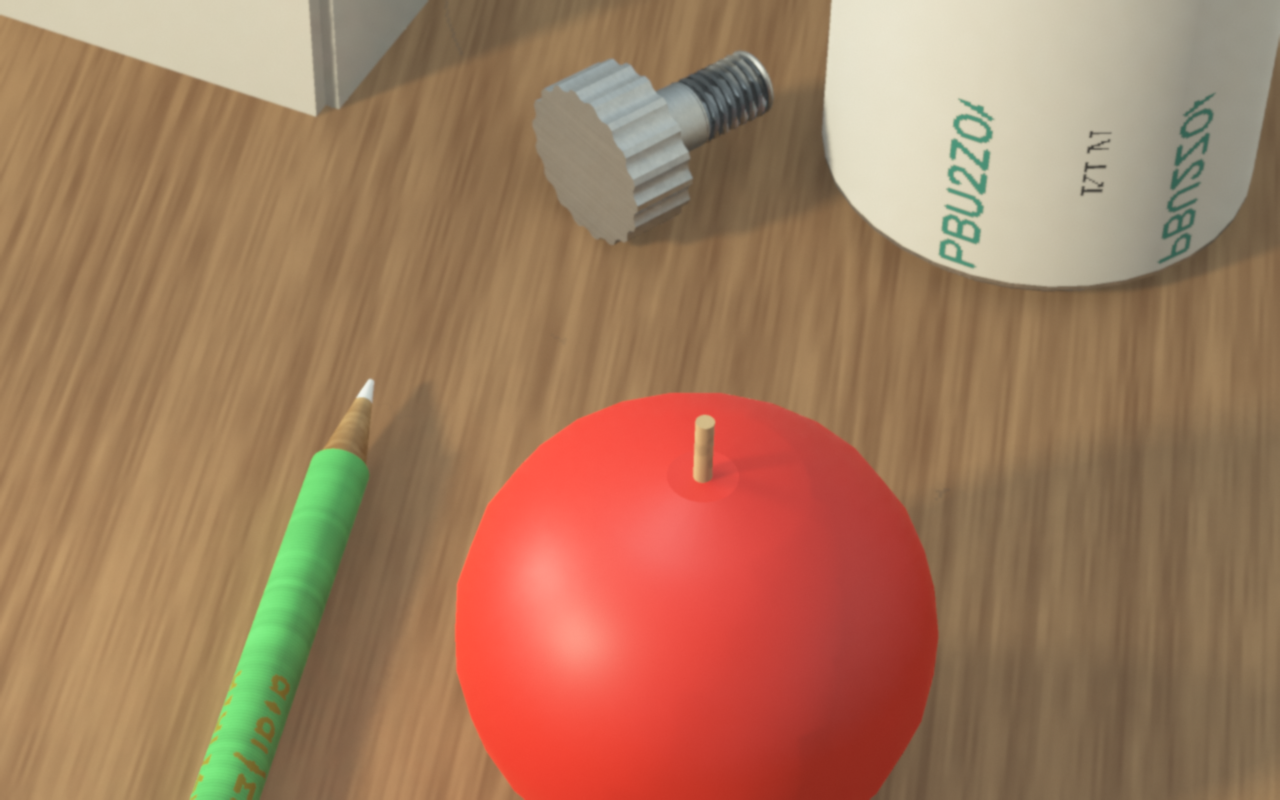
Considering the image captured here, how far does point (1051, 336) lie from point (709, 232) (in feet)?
0.200

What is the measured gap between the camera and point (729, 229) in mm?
566

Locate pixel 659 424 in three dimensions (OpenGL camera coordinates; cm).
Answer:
(0.3, -0.3, -44.9)

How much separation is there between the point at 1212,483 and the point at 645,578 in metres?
0.130

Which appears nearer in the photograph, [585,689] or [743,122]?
[585,689]

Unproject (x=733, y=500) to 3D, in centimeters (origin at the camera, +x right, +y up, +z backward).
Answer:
(1.2, -1.3, -43.7)

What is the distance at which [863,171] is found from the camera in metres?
0.556

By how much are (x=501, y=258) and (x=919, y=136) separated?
0.243 ft

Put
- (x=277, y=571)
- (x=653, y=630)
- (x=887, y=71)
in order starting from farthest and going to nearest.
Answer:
(x=887, y=71)
(x=277, y=571)
(x=653, y=630)

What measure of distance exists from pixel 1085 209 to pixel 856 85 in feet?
0.141

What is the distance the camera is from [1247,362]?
545mm

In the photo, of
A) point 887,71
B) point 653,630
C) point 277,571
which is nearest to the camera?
point 653,630

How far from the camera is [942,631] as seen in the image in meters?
0.503

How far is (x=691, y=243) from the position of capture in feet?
1.848

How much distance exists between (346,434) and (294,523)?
0.067 ft

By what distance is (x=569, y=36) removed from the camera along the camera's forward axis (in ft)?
1.974

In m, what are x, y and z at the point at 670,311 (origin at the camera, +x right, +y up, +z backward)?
(0.005, 0.015, -0.551)

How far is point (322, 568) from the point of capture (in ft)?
1.638

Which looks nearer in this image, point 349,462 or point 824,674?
point 824,674

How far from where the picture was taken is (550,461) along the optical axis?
450 millimetres

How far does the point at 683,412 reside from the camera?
451 mm

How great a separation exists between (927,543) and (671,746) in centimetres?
9.6
